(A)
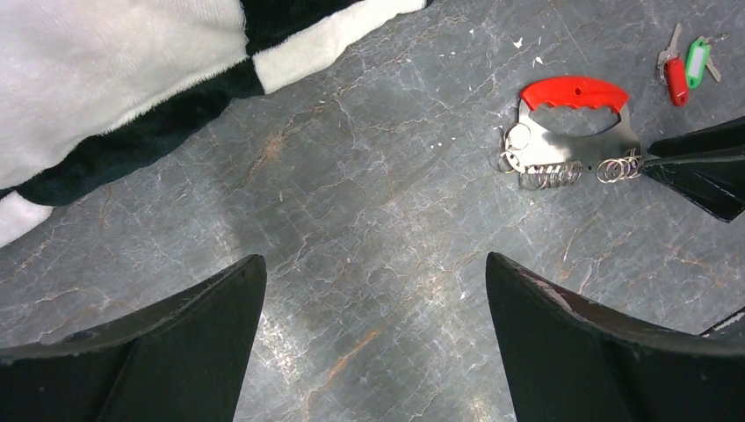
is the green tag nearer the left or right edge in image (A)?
right
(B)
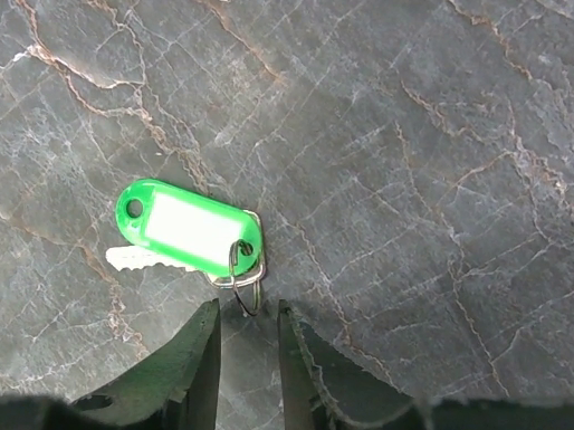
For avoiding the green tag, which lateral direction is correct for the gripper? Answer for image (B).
right
